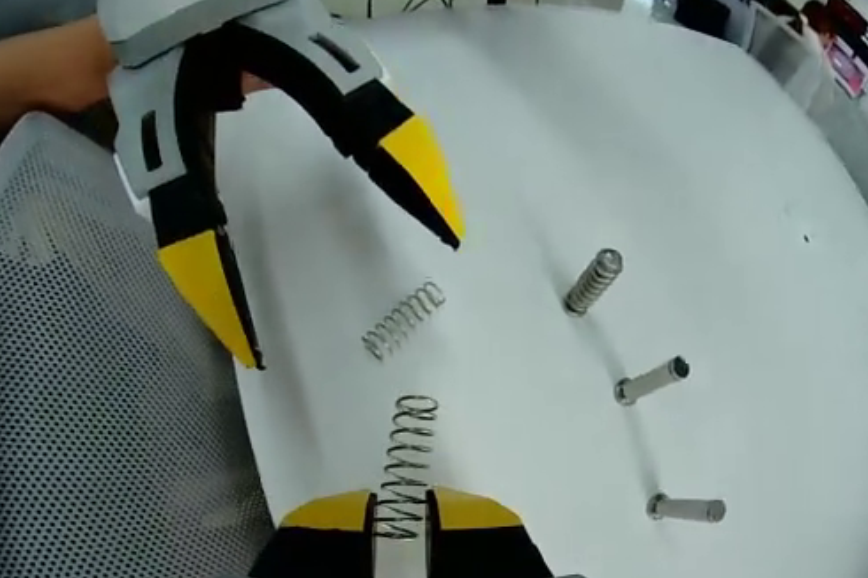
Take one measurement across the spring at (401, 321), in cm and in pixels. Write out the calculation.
Real span ≈ 5.5 cm
Edge pixels: (369, 352), (438, 288)
Apparent span = √((438 - 369)² + (352 - 288)²) = 94 px
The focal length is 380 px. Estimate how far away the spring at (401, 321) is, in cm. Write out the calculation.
Depth = focal length · real span / apparent span = 380 · 5.5 / 94 = 22.2 cm
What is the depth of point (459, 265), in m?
0.223
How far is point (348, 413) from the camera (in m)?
0.196
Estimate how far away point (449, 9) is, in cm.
37.7
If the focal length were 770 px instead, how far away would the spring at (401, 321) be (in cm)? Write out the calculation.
Depth = focal length · real span / apparent span = 770 · 5.5 / 94 = 45.1 cm
